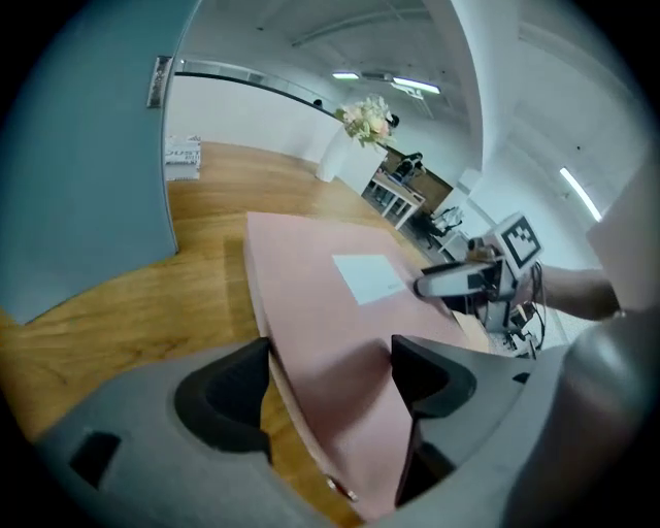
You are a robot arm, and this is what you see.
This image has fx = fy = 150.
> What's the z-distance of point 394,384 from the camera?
7.6 centimeters
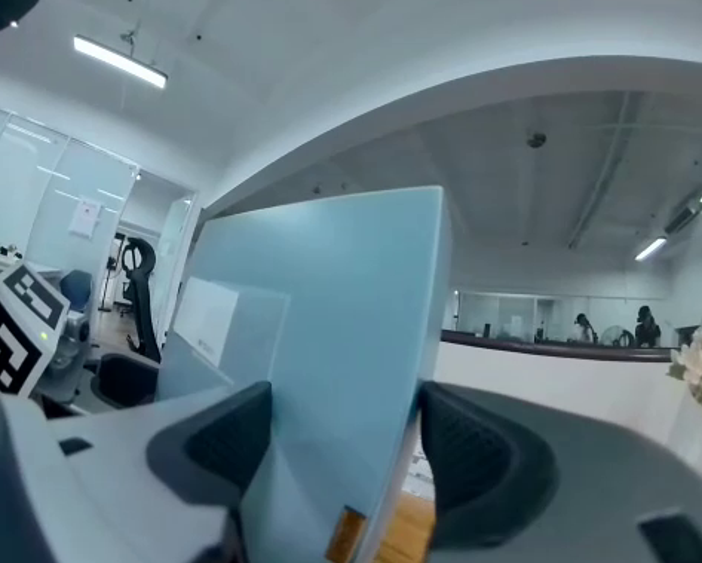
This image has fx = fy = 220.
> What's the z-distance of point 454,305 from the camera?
578.0 centimeters
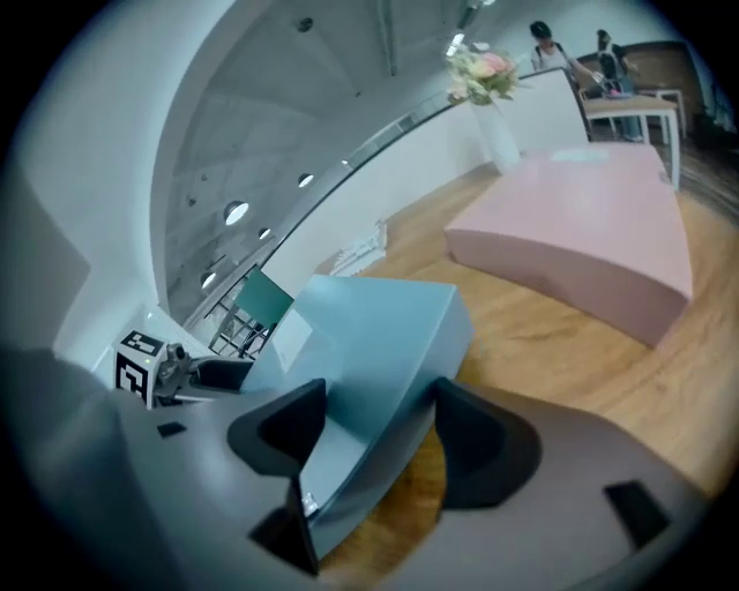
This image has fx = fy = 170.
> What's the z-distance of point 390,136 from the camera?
425.8 centimeters
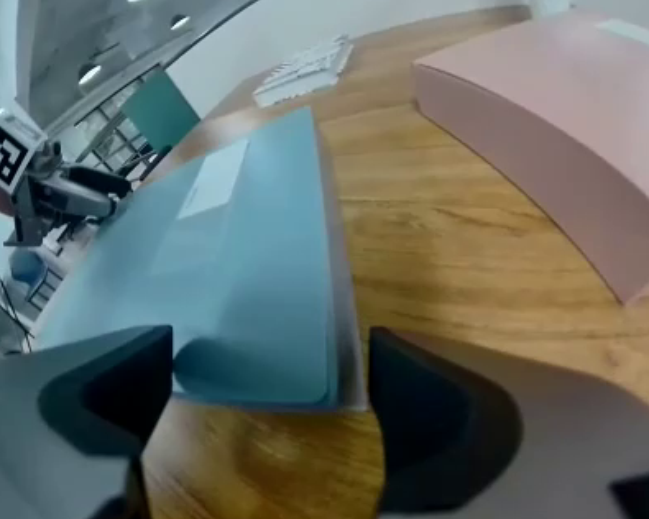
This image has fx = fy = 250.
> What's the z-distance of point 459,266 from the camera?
14.7 centimeters
